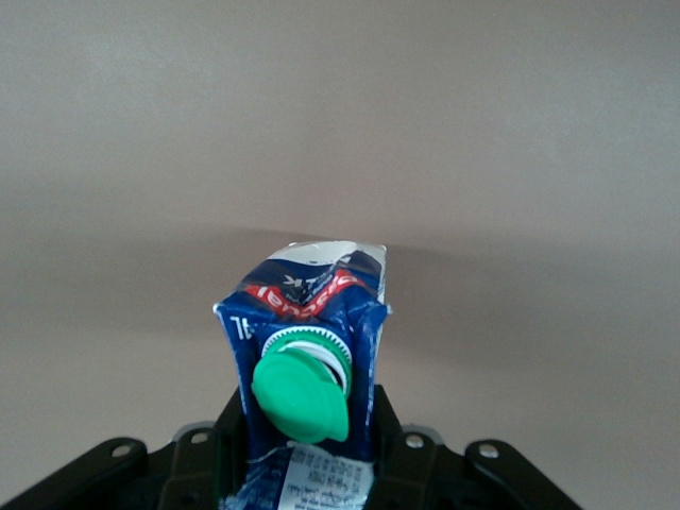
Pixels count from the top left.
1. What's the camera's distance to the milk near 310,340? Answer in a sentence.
I'd estimate 4.9in.
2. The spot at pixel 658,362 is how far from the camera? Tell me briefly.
Approximately 15.8in.
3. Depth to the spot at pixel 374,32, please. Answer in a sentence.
The depth is 12.6in.
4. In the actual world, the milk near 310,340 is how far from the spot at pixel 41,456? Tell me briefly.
Estimated: 17.7in.
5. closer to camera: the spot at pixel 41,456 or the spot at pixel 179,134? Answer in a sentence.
Pretty sure it's the spot at pixel 179,134.
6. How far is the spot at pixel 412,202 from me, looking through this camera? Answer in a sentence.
It's 14.0in away.
